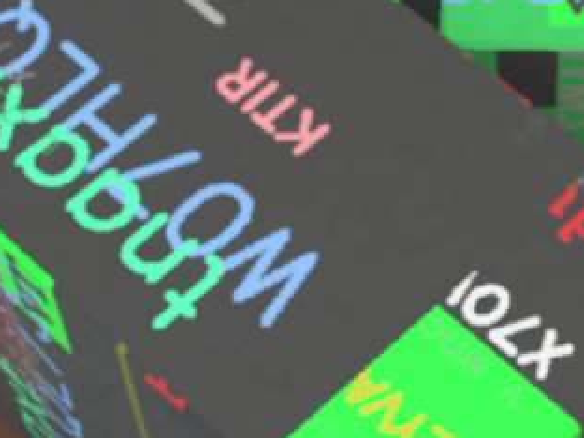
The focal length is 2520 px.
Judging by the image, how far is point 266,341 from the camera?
0.326m

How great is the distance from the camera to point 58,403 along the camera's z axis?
0.376 meters

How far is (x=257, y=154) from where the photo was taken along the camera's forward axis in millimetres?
342

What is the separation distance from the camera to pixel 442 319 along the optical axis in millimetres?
326

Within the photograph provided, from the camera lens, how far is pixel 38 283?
33.7 cm

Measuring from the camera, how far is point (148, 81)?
1.147ft

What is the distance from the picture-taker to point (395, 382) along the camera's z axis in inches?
12.66

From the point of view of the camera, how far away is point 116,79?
1.149ft

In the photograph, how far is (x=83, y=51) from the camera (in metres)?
0.353
